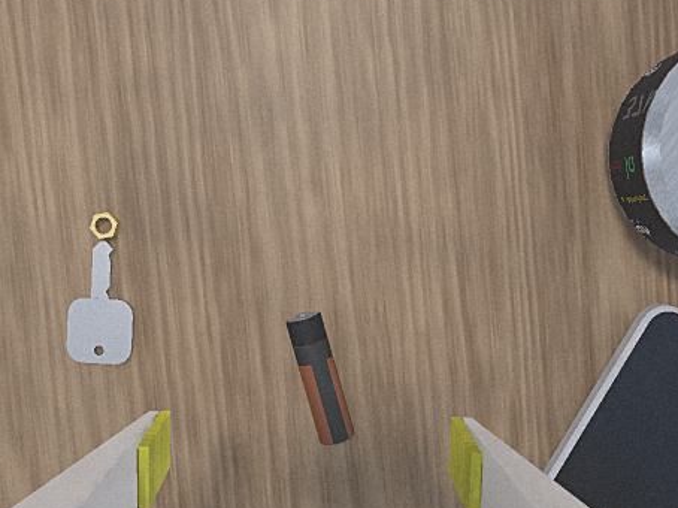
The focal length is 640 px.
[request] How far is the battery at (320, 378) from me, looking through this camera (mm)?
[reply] 247 millimetres
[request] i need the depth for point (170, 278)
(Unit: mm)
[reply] 257 millimetres
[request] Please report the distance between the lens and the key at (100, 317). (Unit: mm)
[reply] 254 millimetres
